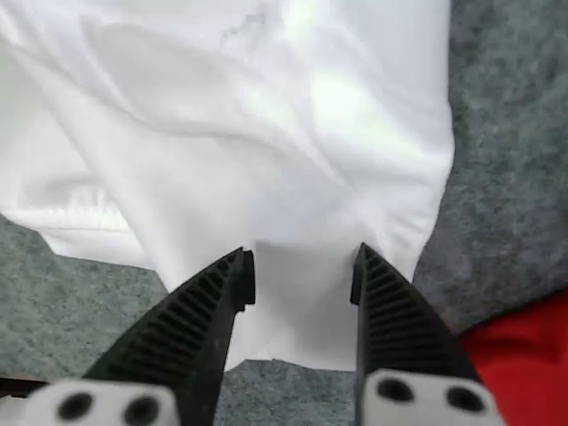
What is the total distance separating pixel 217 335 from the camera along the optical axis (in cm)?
10.0

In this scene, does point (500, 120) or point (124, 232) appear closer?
point (500, 120)

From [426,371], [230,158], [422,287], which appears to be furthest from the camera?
[422,287]

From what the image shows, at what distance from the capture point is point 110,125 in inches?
4.70

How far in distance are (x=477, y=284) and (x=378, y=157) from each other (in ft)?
0.223

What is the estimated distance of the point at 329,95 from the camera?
0.359 feet

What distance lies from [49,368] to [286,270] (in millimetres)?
140

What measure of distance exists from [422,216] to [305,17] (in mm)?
67

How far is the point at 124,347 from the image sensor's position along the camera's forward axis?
8.8cm

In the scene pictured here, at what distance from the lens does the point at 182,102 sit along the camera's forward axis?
115 millimetres

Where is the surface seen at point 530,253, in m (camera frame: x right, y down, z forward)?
(0.085, 0.015, 0.136)

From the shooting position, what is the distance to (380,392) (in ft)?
0.246

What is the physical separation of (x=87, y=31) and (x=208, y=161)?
4.7 cm

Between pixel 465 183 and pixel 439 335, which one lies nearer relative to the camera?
pixel 439 335

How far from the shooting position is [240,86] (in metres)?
0.111

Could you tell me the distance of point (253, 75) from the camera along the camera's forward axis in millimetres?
110

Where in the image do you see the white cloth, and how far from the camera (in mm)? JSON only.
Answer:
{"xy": [267, 132], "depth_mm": 116}

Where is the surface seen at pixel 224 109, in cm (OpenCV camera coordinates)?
(-1.6, -2.8, 11.4)
